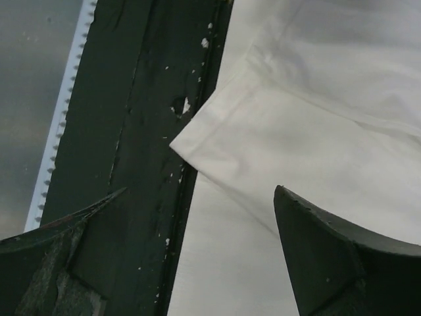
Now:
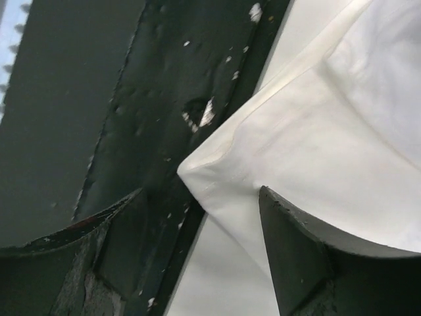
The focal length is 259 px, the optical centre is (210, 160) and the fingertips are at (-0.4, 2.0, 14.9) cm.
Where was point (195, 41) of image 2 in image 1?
[171, 65]
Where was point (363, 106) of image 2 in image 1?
[281, 81]
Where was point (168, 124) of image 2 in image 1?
[162, 115]
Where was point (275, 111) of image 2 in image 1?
[229, 96]
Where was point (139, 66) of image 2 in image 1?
[140, 84]
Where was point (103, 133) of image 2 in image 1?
[123, 126]
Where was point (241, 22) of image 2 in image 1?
[197, 50]
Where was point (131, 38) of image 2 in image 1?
[134, 70]
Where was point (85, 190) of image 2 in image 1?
[116, 163]
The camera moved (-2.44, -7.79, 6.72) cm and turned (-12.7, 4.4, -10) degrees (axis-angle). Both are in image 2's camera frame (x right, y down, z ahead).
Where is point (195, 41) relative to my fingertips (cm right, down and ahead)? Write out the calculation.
In image 1: (171, 65)
Lens distortion: small
Corrected for the turn = (171, 65) rotated by (12.7, -4.4, 10) degrees = (169, -17)
Shift in y = -17 − 41 = -58 px
Pixels from centre = -17 − 160 = -177 px
Depth = (focal length × move down − pixels from centre × move ahead) / shift = (259 × (-7.79) − (-177) × 6.72) / (-58) = (-2017.61 − (-1189.44)) / (-58) = -828.17 / (-58) = 14.3 cm
Right of the camera = (x − centre x) × depth / focal length = (195 − 210) × 14.3 / 259 = -0.8 cm
Down from the camera = (y − centre y) × depth / focal length = (41 − 160) × 14.3 / 259 = -6.6 cm
Offset = (right, down, depth) − fingertips = (-0.8, -6.6, 14.3) − (-0.4, 2.0, 14.9) = (-0.4, -8.6, -0.6) cm
Between the fingers? no
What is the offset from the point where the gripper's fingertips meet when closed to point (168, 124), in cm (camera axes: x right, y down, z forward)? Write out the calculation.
In image 1: (162, 115)
Lens distortion: small
Corrected for the turn = (162, 115) rotated by (12.7, -4.4, 10) degrees = (152, 41)
Shift in y = 41 − 124 = -83 px
Pixels from centre = 41 − 160 = -119 px
Depth = (focal length × move down − pixels from centre × move ahead) / shift = (259 × (-7.79) − (-119) × 6.72) / (-83) = (-2017.61 − (-799.68)) / (-83) = -1217.93 / (-83) = 14.7 cm
Right of the camera = (x − centre x) × depth / focal length = (168 − 210) × 14.7 / 259 = -2.4 cm
Down from the camera = (y − centre y) × depth / focal length = (124 − 160) × 14.7 / 259 = -2.0 cm
Offset = (right, down, depth) − fingertips = (-2.4, -2.0, 14.7) − (-0.4, 2.0, 14.9) = (-2.0, -4.0, -0.2) cm
Between the fingers? no
